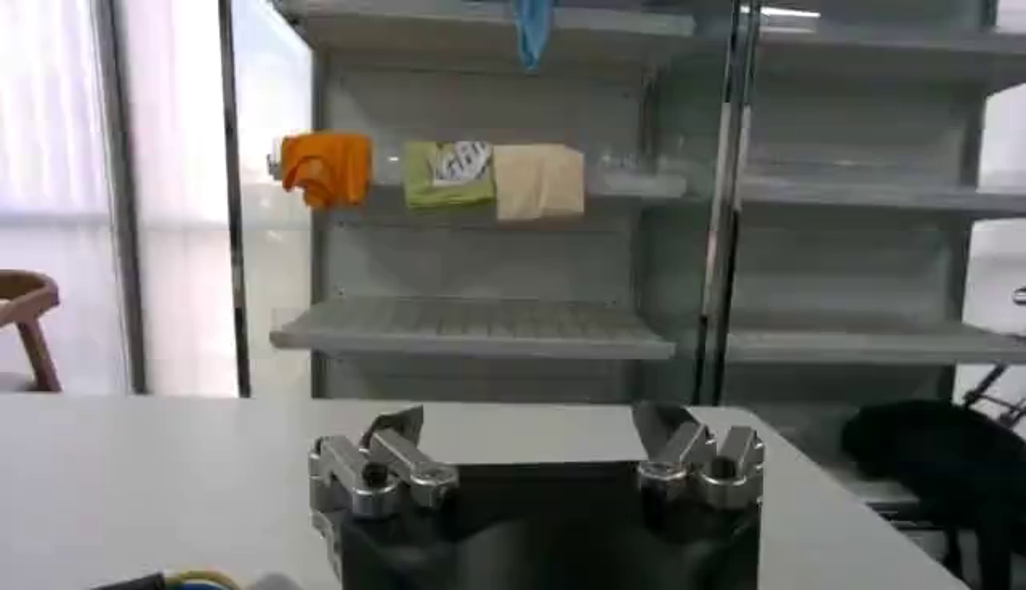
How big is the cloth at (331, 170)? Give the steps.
Physical size ≈ 18.3 cm
Edge pixels: (282, 170), (371, 170)
Size in pixels = 371 - 282 = 89 px
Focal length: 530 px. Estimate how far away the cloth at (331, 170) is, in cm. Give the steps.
Distance from the camera = focal length · physical size / size in pixels = 530 · 18.3 / 89 = 109.0 cm
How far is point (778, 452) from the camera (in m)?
0.555
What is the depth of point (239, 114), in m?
1.028
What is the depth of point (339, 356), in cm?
152.8
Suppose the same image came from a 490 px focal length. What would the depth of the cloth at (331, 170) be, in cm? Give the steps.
Distance from the camera = focal length · physical size / size in pixels = 490 · 18.3 / 89 = 100.8 cm
